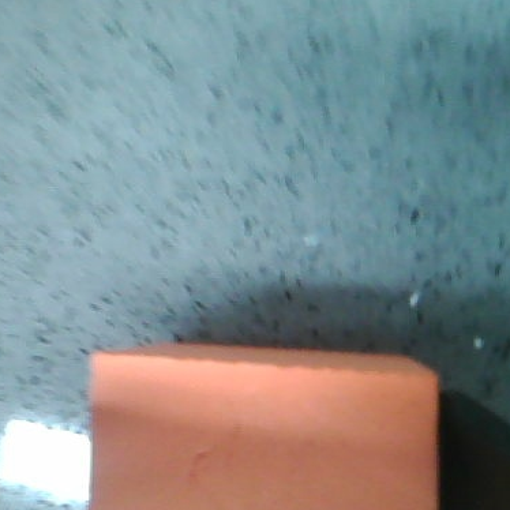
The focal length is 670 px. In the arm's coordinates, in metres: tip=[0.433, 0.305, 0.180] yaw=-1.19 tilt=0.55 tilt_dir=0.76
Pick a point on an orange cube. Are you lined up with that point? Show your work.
Orange cube: pixel (262, 479)
Spot straight below the gripper: (224, 449)
Offset right in the image ≈ 0.007 m
Offset up in the image ≈ -0.004 m
Image right, in the arm's axes = (cos(yaw), sin(yaw)) = (cos(-1.19), sin(-1.19)) = (0.372, -0.928)
Image up, in the arm's axes = (-sin(yaw), cos(yaw)) = (0.928, 0.372)
Move = offset right × image right + offset up × image up = 0.007 × (0.372, -0.928) + (-0.004) × (0.928, 0.372) = (-0.001, -0.008) m
New position = tip + move = (0.433, 0.305) + (-0.001, -0.008) = (0.432, 0.297) m
Length of the move = √((-0.001)² + (-0.008)²) = 0.008 m
Lined up (within 0.02 m)? 0.008 < 0.02, so yes
